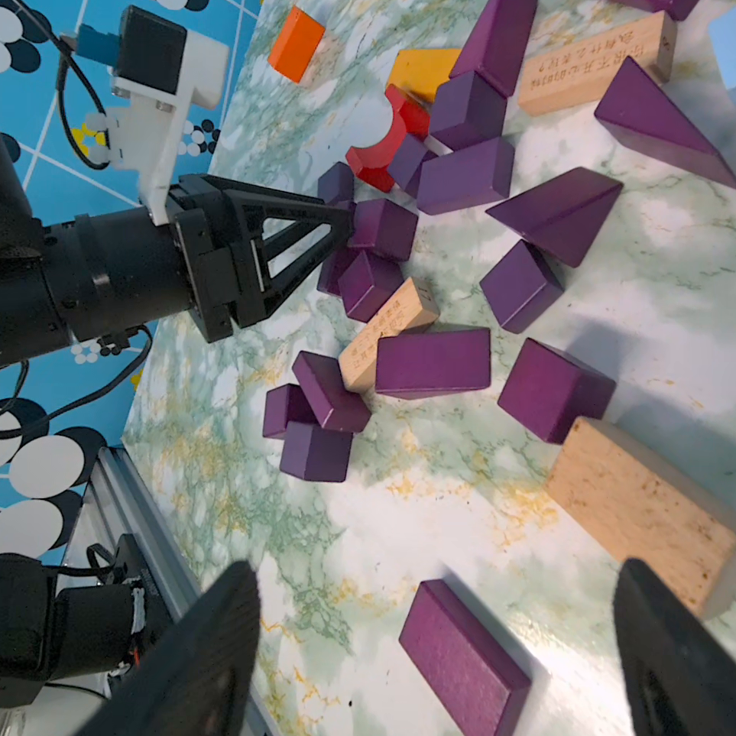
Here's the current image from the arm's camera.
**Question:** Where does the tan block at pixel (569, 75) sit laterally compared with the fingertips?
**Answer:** Right: 0.068 metres

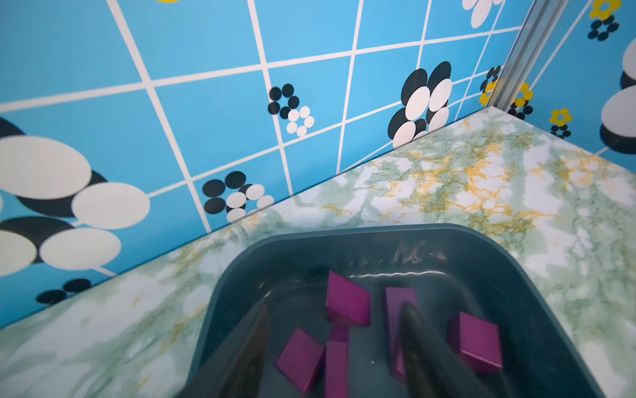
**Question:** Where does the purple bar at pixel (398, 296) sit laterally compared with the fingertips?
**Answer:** Right: 0.067 metres

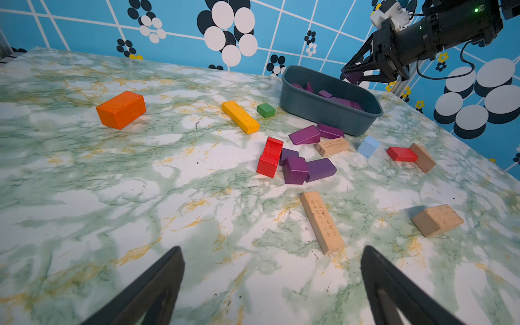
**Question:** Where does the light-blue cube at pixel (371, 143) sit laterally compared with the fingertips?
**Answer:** Right: 0.209 metres

